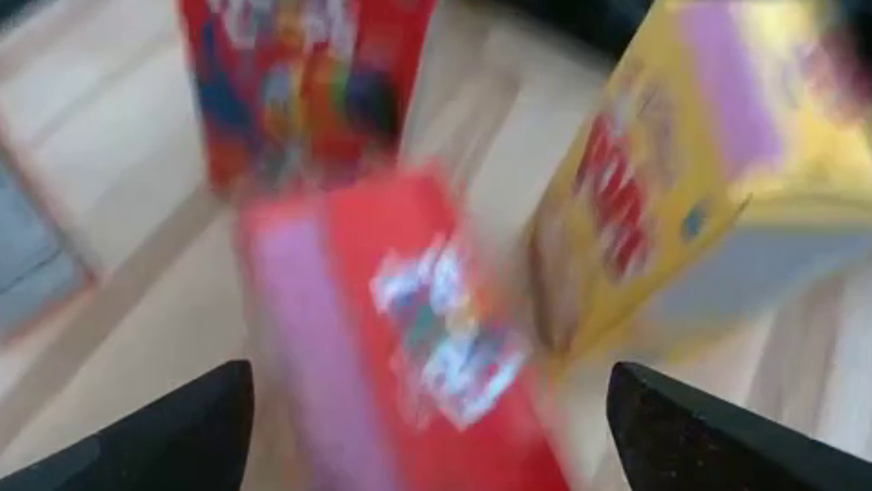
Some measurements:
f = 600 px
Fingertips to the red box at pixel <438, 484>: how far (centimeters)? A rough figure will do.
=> About 2 centimeters from the red box at pixel <438, 484>.
